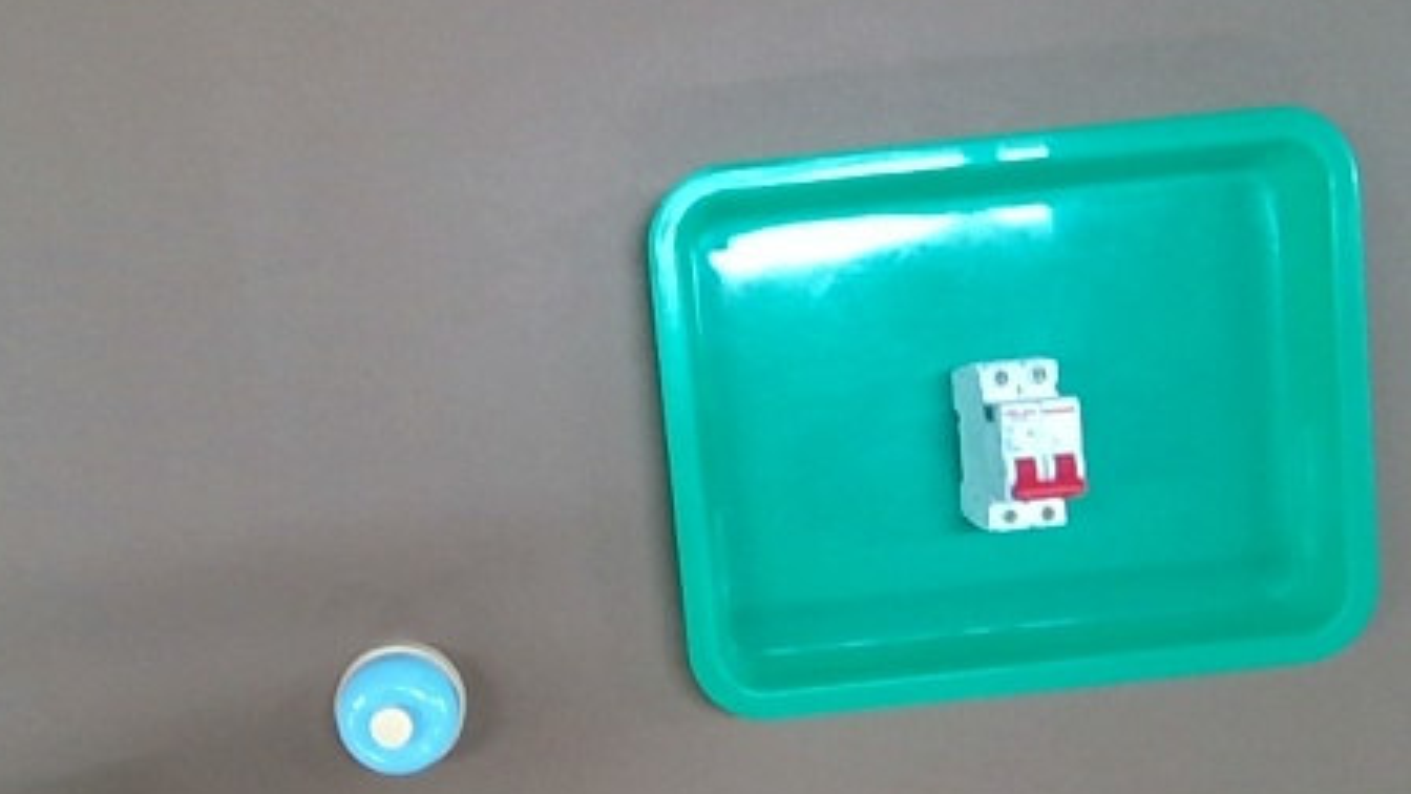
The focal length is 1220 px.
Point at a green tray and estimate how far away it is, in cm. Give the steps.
Position in the image: (1173, 256)
Endpoints: (670, 450), (1368, 376)
Size in pixels = √((1368 - 670)² + (450 - 376)²) = 702 px
Real size ≈ 33.3 cm
Distance from the camera = focal length · real size / size in pixels = 1220 · 33.3 / 702 = 57.9 cm
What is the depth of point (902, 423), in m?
0.602
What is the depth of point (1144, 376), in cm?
59.9
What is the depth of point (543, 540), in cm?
60.9
